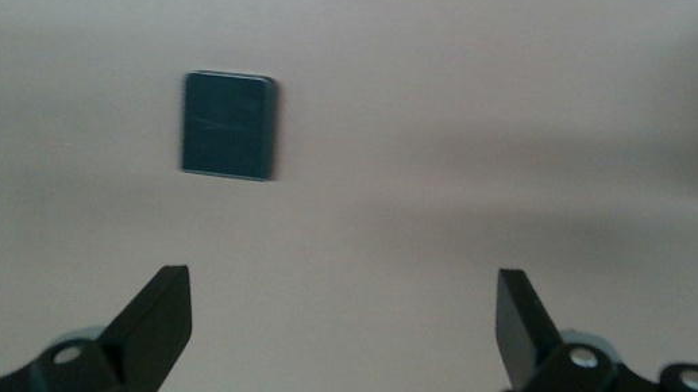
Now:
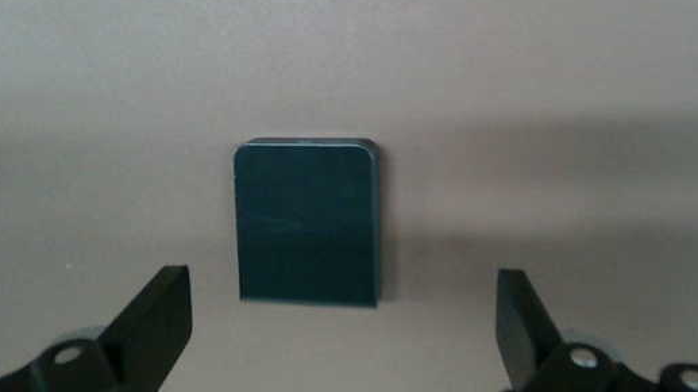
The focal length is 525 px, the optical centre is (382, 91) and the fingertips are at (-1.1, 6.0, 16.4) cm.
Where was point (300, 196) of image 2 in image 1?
[223, 108]
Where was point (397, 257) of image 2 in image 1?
[283, 153]
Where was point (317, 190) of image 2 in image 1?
[234, 105]
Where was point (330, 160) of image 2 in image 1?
[244, 87]
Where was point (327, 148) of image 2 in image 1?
[242, 79]
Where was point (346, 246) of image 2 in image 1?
[249, 141]
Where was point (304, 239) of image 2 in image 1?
[224, 135]
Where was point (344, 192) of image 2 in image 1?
[250, 107]
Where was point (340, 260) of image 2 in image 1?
[245, 149]
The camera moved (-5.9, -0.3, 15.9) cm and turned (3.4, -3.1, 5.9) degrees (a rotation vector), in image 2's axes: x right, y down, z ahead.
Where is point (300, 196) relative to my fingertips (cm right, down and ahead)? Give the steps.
Same point in image 1: (223, 108)
Lens distortion: small
Without the rotation = (223, 108) rotated by (-3.4, 3.1, -5.9) degrees = (257, 153)
Shift in x = 257 − 300 = -43 px
Pixels from centre = 257 − 382 = -125 px
Depth = (focal length × move right − pixels from centre × move ahead) / shift = (525 × (-5.9) − (-125) × 15.9) / (-43) = (-3097.5 − (-1987.5)) / (-43) = -1110 / (-43) = 25.8 cm
Right of the camera = (x − centre x) × depth / focal length = (300 − 382) × 25.8 / 525 = -4.0 cm
Down from the camera = (y − centre y) × depth / focal length = (196 − 91) × 25.8 / 525 = 5.2 cm
Offset = (right, down, depth) − fingertips = (-4.0, 5.2, 25.8) − (-1.1, 6.0, 16.4) = (-2.9, -0.8, 9.4) cm
Would the fingertips close on that exact spot? no
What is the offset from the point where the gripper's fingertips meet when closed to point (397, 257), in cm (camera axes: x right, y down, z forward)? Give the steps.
Same point in image 1: (283, 153)
Lens distortion: small
Without the rotation = (283, 153) rotated by (-3.4, 3.1, -5.9) degrees = (320, 193)
Shift in x = 320 − 397 = -77 px
Pixels from centre = 320 − 382 = -62 px
Depth = (focal length × move right − pixels from centre × move ahead) / shift = (525 × (-5.9) − (-62) × 15.9) / (-77) = (-3097.5 − (-985.8)) / (-77) = -2111.7 / (-77) = 27.4 cm
Right of the camera = (x − centre x) × depth / focal length = (397 − 382) × 27.4 / 525 = 0.8 cm
Down from the camera = (y − centre y) × depth / focal length = (257 − 91) × 27.4 / 525 = 8.7 cm
Offset = (right, down, depth) − fingertips = (0.8, 8.7, 27.4) − (-1.1, 6.0, 16.4) = (1.9, 2.7, 11.0) cm
Would the fingertips close on that exact spot? no
